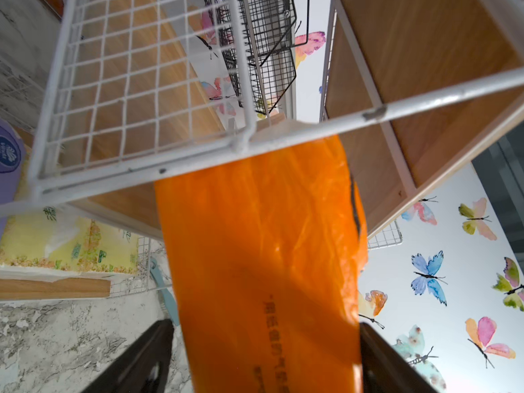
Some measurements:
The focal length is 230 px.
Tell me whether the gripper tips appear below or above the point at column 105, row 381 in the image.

above

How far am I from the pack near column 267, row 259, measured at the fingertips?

39 millimeters

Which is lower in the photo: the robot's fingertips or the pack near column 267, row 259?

the robot's fingertips

